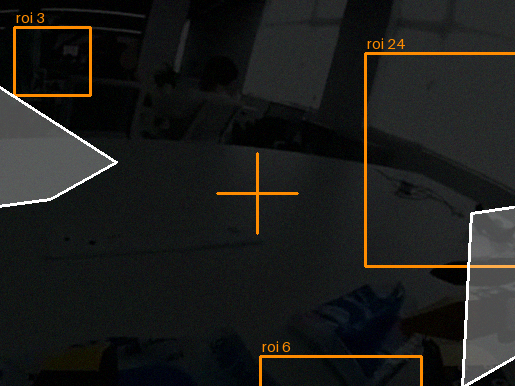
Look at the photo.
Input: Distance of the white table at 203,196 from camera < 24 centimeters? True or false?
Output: False.
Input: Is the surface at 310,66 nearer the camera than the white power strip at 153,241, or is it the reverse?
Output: When the surface at 310,66 and the white power strip at 153,241 are compared by distance to the camera, the closer is the white power strip at 153,241.
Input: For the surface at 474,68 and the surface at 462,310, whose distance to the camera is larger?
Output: Of the pair the surface at 474,68 and the surface at 462,310, the one farther out is the surface at 474,68.
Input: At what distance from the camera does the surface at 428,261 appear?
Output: The camera depth at the surface at 428,261 is 47.9 centimeters.
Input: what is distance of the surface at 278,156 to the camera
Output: Measured from the camera, the surface at 278,156 is 101.9 centimeters away.
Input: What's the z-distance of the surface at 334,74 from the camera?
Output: The camera is separated from the surface at 334,74 by 291.6 centimeters.
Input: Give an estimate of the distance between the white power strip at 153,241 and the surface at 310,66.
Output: The actual distance between the white power strip at 153,241 and the surface at 310,66 is close to 338.9 centimeters.
